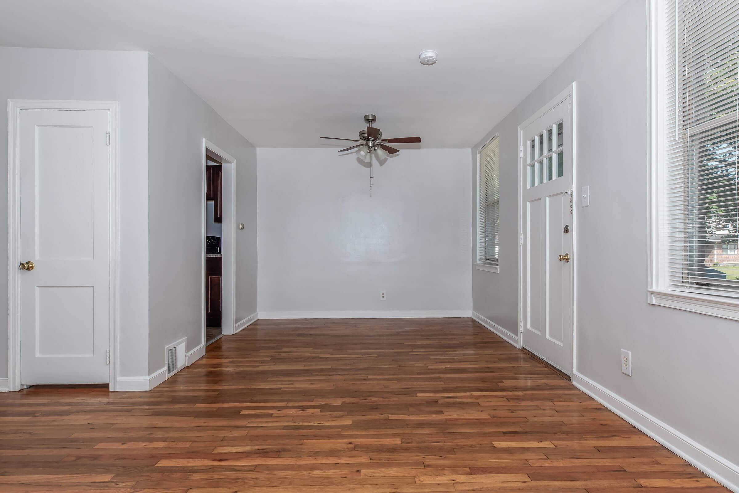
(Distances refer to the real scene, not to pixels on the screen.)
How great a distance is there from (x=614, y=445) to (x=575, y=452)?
0.25 meters

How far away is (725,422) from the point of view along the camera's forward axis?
177 cm

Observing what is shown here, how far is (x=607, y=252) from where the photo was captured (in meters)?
2.63

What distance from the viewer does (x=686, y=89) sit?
2.03 m

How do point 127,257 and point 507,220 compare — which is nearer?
point 127,257

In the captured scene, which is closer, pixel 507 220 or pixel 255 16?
pixel 255 16

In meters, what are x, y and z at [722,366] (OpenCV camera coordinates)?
(1.56, 0.53, 1.78)

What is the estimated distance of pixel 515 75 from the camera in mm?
3475

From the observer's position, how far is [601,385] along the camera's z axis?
2697mm

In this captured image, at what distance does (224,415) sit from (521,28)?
10.5 feet

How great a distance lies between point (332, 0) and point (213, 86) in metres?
1.77

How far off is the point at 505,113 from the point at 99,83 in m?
3.86

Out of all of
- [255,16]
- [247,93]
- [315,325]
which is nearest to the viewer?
[255,16]

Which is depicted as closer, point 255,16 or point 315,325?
point 255,16

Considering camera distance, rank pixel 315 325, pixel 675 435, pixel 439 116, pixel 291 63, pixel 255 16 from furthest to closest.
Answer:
pixel 315 325 → pixel 439 116 → pixel 291 63 → pixel 255 16 → pixel 675 435

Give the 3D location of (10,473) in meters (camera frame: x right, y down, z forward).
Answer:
(-1.69, 1.07, 1.90)

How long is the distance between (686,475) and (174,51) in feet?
13.2

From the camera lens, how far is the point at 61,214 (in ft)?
9.84

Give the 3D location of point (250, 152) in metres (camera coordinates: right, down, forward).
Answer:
(-1.68, -1.33, 5.69)

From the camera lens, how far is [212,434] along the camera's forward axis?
2285 mm

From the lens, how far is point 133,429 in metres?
2.37

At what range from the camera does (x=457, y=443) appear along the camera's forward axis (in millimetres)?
2152

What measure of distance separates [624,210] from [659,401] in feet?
3.57
